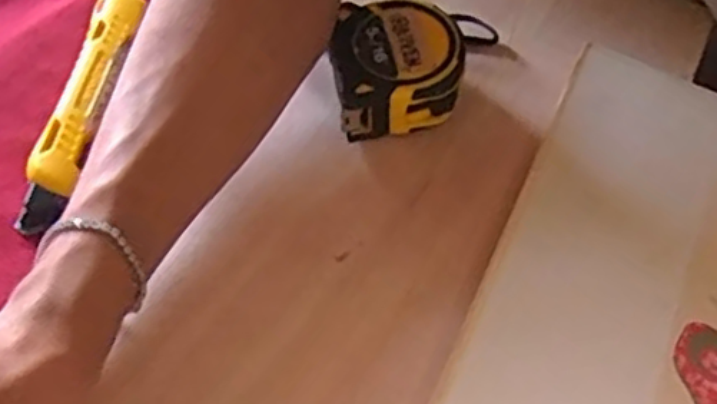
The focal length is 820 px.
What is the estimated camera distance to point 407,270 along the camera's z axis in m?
0.375

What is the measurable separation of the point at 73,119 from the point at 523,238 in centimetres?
22.4

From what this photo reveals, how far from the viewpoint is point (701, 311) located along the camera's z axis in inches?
14.59

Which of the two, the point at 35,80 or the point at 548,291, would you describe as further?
the point at 35,80

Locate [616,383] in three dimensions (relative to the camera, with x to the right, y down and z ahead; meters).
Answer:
(0.109, 0.076, 0.347)

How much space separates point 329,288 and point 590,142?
0.155 meters

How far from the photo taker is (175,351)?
0.346 m

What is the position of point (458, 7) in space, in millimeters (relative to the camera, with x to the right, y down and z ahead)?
(58, -112, 476)

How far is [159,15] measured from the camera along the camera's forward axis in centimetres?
35.7

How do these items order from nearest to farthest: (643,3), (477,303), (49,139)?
(477,303) → (49,139) → (643,3)

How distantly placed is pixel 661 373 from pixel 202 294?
202 mm

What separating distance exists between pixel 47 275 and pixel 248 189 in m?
0.111

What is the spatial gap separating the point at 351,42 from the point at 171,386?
7.19 inches

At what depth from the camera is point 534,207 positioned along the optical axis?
0.388m

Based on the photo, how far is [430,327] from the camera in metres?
0.358

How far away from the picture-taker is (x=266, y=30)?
1.159ft

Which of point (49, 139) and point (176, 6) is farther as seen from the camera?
point (49, 139)

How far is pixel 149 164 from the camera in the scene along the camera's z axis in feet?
1.085

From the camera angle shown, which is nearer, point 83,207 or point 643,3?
point 83,207

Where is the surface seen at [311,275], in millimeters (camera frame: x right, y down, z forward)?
(-21, 33, 373)

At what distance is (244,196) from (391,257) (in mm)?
77

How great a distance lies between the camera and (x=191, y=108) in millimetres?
342

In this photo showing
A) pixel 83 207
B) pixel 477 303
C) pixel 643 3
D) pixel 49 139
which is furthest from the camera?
pixel 643 3
